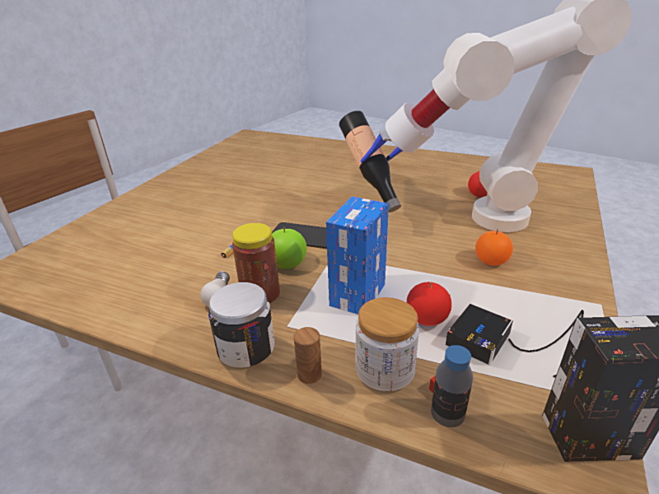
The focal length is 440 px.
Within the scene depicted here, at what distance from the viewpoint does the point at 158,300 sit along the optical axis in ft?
2.64

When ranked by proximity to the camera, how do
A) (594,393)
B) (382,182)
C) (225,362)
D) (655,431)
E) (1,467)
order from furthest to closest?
(1,467)
(382,182)
(225,362)
(655,431)
(594,393)

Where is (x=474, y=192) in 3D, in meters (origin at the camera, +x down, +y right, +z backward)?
(-0.136, 0.361, -1.102)

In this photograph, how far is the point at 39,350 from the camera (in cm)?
178.0

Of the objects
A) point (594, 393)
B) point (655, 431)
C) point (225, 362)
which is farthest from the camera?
point (225, 362)

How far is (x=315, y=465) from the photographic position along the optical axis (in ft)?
4.38

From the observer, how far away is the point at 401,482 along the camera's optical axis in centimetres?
128.1

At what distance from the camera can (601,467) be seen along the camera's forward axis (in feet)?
1.70

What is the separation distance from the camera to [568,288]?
801mm

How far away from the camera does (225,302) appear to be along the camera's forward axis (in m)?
0.64

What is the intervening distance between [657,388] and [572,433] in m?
0.10

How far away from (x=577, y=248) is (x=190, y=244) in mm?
814

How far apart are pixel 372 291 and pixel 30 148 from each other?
4.465 feet

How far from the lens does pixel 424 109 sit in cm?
82.2

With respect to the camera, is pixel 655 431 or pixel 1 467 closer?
pixel 655 431

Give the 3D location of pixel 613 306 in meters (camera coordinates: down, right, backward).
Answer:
(0.102, 0.483, -0.756)

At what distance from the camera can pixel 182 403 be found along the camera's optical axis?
5.058 feet

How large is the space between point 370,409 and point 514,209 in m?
0.58

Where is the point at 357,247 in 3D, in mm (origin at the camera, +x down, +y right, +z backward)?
(1, 42, -684)

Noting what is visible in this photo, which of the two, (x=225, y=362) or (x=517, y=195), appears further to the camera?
(x=517, y=195)

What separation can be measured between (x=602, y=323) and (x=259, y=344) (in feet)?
1.43

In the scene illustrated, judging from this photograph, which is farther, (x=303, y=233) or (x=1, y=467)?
(x=1, y=467)

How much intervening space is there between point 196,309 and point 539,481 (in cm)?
56.9
